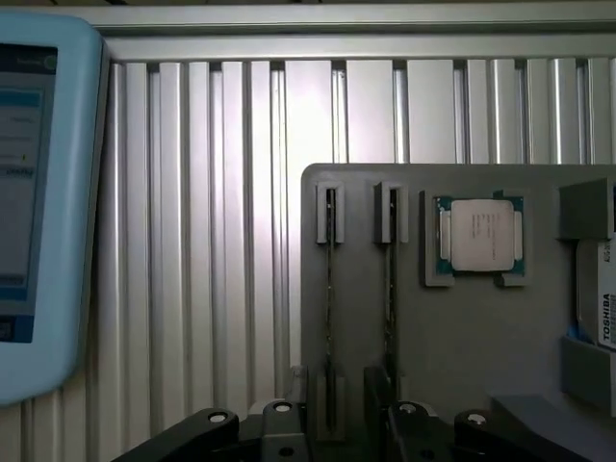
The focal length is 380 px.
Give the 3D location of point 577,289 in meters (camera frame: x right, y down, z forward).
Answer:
(0.168, 0.034, 0.234)

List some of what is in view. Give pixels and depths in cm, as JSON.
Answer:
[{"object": "hard drive", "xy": [601, 308], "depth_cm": 20.9}, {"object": "ram", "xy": [329, 289], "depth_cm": 23.3}, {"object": "slatted bench", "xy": [220, 241], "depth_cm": 24.2}, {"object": "processor", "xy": [477, 237], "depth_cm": 22.2}, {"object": "pale blue pendant", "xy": [39, 211], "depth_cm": 20.6}, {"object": "grey holder", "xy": [452, 346], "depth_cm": 23.3}]

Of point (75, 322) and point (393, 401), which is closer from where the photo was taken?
point (393, 401)

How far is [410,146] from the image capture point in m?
0.243

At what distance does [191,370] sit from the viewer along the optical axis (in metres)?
0.239

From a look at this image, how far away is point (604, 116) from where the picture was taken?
24.6 centimetres

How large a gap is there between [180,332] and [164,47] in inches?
7.22

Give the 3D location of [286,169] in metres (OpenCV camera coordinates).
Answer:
(-0.013, -0.042, 0.243)

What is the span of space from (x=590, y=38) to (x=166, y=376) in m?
0.352

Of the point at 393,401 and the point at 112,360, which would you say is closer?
the point at 393,401

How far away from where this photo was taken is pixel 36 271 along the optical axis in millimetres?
204

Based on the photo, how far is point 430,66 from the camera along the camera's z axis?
0.245 meters

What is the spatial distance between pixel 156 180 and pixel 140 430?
159 mm

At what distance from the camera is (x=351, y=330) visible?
0.233 m

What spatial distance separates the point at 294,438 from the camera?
0.090m

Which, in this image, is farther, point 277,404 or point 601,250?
point 601,250

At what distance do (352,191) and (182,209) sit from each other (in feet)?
0.356

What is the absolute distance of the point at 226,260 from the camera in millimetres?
241
